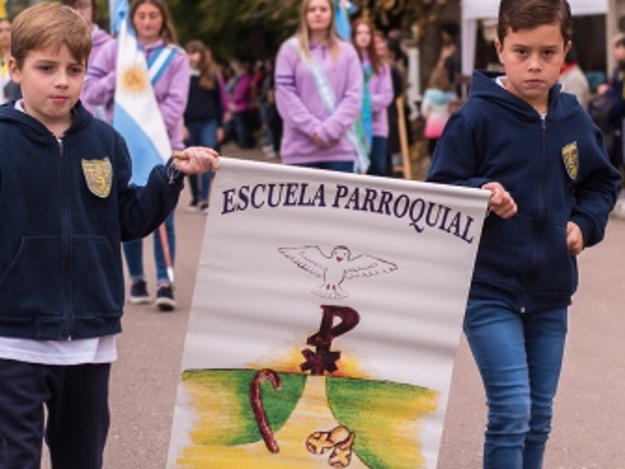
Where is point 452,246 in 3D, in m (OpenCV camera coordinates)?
(0.40, 0.03, 5.83)

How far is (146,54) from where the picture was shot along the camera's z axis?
39.9 feet

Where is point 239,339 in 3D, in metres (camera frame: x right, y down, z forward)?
(-0.21, 0.30, 5.85)

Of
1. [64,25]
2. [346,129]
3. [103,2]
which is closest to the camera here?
[64,25]

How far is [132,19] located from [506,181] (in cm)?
670

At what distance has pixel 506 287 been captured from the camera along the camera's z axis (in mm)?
5923

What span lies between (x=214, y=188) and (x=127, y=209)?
248 millimetres

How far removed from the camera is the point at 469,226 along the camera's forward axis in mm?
5813

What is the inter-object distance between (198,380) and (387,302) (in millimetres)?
588

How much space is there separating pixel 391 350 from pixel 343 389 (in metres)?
0.18

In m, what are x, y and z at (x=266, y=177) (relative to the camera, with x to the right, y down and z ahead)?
(-0.13, -0.16, 5.76)

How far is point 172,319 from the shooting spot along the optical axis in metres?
12.2

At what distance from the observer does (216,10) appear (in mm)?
38430

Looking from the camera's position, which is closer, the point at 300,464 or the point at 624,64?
the point at 300,464

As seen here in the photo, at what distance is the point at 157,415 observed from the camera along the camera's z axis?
348 inches

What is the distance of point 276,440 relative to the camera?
5885 millimetres

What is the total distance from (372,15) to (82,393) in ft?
94.6

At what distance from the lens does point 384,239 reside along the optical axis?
585cm

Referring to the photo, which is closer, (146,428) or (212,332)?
(212,332)

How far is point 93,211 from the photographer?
5.54m

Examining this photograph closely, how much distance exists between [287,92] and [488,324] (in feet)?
20.1

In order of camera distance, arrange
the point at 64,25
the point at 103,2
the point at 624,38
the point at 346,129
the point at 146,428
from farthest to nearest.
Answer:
the point at 103,2
the point at 624,38
the point at 346,129
the point at 146,428
the point at 64,25

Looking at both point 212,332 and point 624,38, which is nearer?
point 212,332
